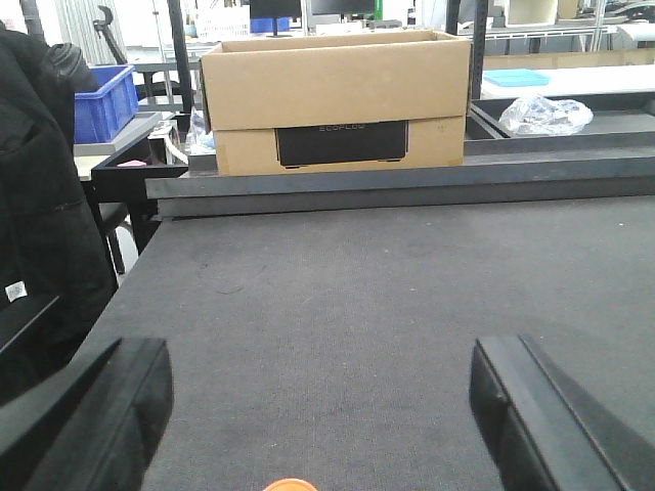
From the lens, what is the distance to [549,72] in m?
2.231

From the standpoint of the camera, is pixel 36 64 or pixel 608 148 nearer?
pixel 36 64

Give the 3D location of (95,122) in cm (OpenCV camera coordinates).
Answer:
(-61.0, -27.8, 140.4)

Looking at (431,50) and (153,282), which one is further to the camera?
(431,50)

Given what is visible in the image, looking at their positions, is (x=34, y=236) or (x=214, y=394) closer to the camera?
(x=214, y=394)

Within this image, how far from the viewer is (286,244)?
82.4cm

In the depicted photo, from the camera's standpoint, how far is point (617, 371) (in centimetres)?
53.7

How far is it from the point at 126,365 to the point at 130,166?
4.210ft

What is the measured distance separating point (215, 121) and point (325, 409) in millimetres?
545

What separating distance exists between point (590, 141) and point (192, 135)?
98.1 centimetres

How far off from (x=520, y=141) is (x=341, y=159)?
433mm

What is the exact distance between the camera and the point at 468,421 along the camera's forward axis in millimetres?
485

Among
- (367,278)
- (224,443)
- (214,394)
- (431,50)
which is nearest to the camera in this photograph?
(224,443)

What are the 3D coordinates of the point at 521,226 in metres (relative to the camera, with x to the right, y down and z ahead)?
(0.340, 0.006, 0.846)

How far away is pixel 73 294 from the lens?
102.2 centimetres

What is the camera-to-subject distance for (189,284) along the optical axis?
732 millimetres

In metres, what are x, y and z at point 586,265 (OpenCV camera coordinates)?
(0.383, 0.060, 0.726)

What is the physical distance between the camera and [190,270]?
770 mm

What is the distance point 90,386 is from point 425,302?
605 mm

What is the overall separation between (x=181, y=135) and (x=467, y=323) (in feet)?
4.002

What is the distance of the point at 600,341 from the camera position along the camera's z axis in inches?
22.87

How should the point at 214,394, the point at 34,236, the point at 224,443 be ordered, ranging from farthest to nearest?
the point at 34,236 > the point at 214,394 > the point at 224,443

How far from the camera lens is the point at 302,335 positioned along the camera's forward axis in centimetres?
61.3
